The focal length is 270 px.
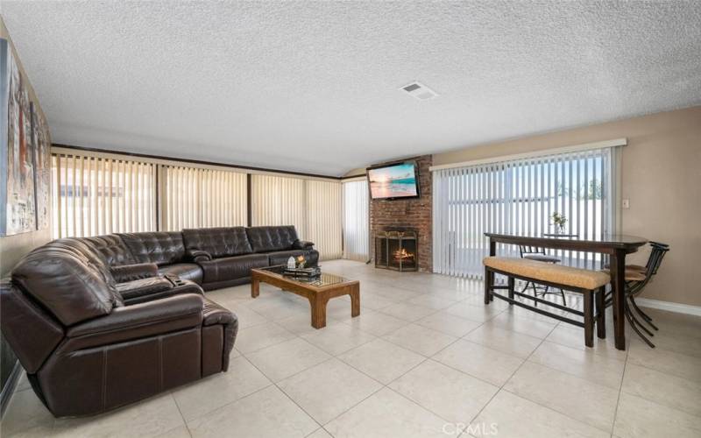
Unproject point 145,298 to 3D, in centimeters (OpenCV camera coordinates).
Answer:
(-176, 68, 235)

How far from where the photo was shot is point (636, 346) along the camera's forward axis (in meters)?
2.54

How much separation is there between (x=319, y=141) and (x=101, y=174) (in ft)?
12.7

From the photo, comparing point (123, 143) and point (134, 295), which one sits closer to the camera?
point (134, 295)

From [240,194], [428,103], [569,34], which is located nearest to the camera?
[569,34]

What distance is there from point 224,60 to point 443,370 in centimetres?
313

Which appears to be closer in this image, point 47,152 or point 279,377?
point 279,377

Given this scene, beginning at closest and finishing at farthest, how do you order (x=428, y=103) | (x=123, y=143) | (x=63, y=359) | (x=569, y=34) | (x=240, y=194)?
(x=63, y=359), (x=569, y=34), (x=428, y=103), (x=123, y=143), (x=240, y=194)

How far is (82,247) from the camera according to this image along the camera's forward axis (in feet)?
8.18

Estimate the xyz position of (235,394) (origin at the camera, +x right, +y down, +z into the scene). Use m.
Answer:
(-0.79, 1.21, 1.89)

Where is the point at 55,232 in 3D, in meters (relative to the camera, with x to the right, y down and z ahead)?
(-4.70, 0.22, 4.38)

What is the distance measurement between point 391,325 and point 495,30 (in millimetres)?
2826

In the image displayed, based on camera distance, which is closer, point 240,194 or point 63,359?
point 63,359

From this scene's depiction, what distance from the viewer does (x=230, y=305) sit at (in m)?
3.80

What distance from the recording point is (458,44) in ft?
7.01

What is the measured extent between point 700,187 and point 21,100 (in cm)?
708

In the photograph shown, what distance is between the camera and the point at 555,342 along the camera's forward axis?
2633 millimetres

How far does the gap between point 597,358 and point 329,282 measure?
259 cm

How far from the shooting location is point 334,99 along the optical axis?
3180mm

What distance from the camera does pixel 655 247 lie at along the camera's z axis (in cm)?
271

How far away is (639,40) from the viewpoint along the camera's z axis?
2.12 m

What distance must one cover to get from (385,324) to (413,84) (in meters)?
2.59

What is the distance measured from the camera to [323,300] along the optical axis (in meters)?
3.03
